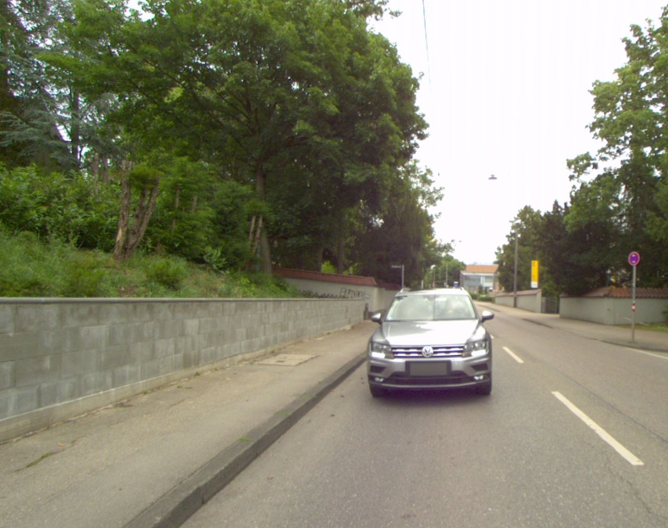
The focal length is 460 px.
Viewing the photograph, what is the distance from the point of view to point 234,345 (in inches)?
361

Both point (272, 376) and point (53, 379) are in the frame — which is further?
point (272, 376)

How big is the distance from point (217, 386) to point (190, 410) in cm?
136

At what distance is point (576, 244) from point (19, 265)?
2355cm

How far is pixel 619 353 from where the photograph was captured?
38.6ft

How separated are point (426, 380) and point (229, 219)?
33.8 ft

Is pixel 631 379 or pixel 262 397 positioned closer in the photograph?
pixel 262 397

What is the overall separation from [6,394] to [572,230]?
949 inches

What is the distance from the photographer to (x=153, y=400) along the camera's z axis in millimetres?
6751

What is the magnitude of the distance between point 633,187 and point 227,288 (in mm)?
20846

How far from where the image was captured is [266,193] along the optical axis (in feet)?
73.2

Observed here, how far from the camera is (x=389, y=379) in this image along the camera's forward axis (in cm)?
601

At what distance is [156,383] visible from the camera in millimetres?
6889

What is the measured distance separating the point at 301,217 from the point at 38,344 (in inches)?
608

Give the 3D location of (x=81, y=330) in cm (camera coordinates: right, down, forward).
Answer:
(-258, 74, 568)

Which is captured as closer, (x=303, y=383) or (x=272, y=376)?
(x=303, y=383)

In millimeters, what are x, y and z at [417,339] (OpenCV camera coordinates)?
(1213, 1065, 6297)

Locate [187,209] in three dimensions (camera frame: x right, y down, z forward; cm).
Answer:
(-343, -132, 1299)

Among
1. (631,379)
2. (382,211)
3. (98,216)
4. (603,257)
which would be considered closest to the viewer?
(631,379)

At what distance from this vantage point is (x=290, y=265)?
85.5ft

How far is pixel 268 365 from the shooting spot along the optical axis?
9925 mm

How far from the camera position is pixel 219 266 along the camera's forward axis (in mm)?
14708

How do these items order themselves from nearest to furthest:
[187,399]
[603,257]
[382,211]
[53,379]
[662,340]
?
[53,379] < [187,399] < [662,340] < [382,211] < [603,257]
